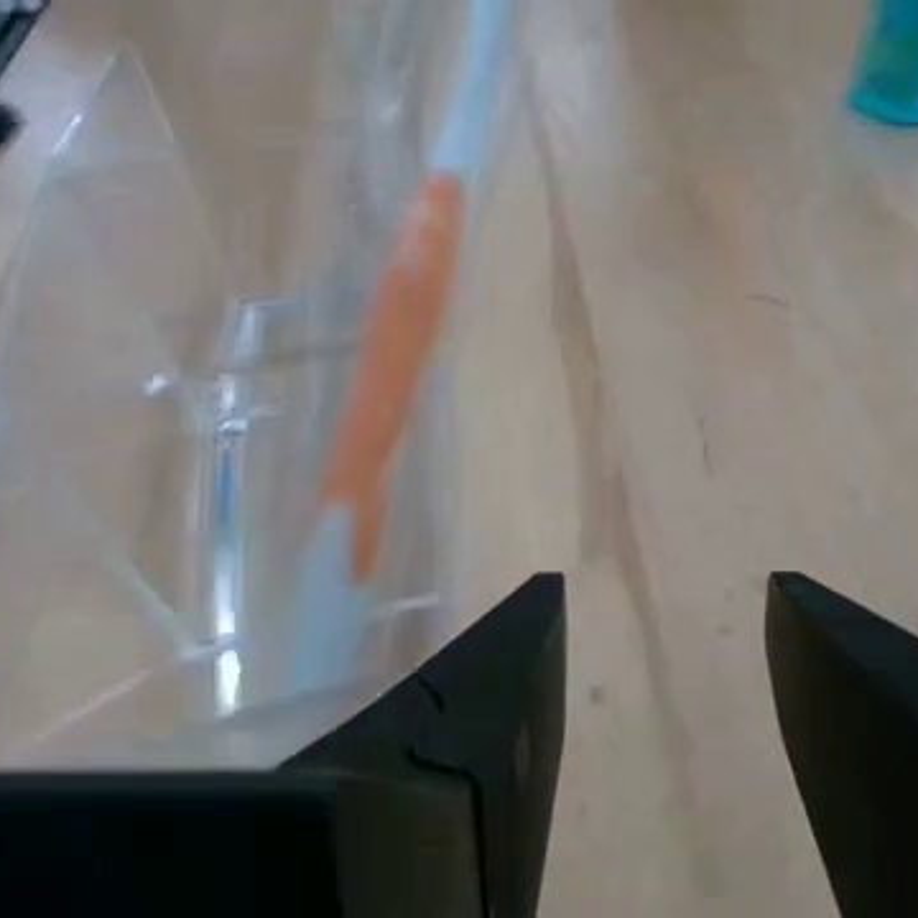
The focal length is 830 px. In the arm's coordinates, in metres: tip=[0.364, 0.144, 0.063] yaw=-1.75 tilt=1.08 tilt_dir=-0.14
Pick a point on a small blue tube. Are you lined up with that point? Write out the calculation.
Small blue tube: at (914, 36)
Spot straight below the gripper: (663, 789)
Offset right in the image ≈ 0.104 m
Offset up in the image ≈ 0.250 m
Image right, in the arm's axes = (cos(yaw), sin(yaw)) = (cos(-1.75), sin(-1.75)) = (-0.178, -0.984)
Image up, in the arm's axes = (-sin(yaw), cos(yaw)) = (0.984, -0.178)
Move = offset right × image right + offset up × image up = 0.104 × (-0.178, -0.984) + 0.250 × (0.984, -0.178) = (0.227, -0.147) m
Target = tip + move = (0.364, 0.144) + (0.227, -0.147) = (0.591, -0.003) m
Distance to move = √(0.227² + (-0.147)²) = 0.270 m
Lined up (within 0.02 m)? 0.270 ≥ 0.02, so no
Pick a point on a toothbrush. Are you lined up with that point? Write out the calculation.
Toothbrush: at (414, 281)
Spot straight below the gripper: (663, 789)
Offset right in the image ≈ -0.069 m
Offset up in the image ≈ 0.157 m
Image right, in the arm's axes = (cos(yaw), sin(yaw)) = (cos(-1.75), sin(-1.75)) = (-0.178, -0.984)
Image up, in the arm's axes = (-sin(yaw), cos(yaw)) = (0.984, -0.178)
Move = offset right × image right + offset up × image up = -0.069 × (-0.178, -0.984) + 0.157 × (0.984, -0.178) = (0.167, 0.040) m
Target = tip + move = (0.364, 0.144) + (0.167, 0.040) = (0.531, 0.184) m
Distance to move = √(0.167² + 0.040²) = 0.172 m
Lined up (within 0.02 m)? 0.172 ≥ 0.02, so no
